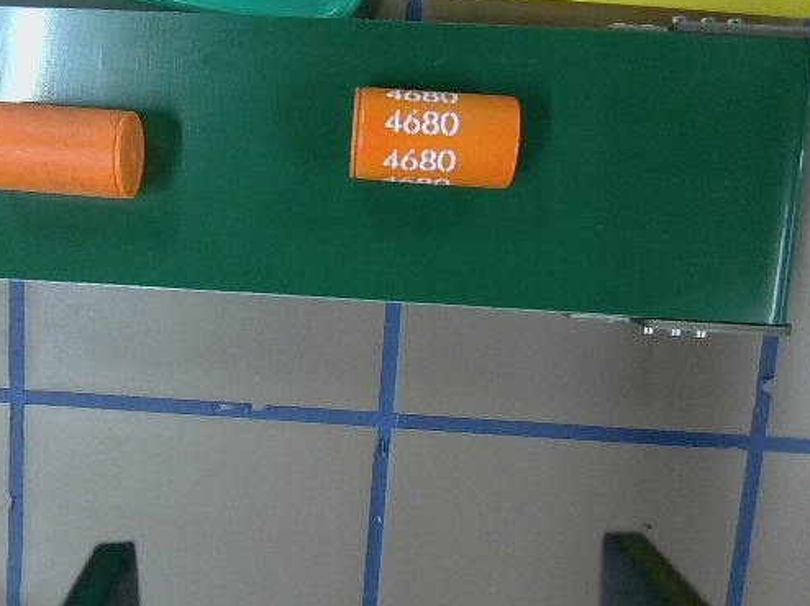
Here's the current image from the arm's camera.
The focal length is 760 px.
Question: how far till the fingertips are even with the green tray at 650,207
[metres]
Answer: Roughly 0.251 metres ahead of the tips.

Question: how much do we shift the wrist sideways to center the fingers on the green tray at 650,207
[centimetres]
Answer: Close to 16.7 centimetres right.

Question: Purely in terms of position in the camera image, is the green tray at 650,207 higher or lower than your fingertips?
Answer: The green tray at 650,207 is higher in the camera image.

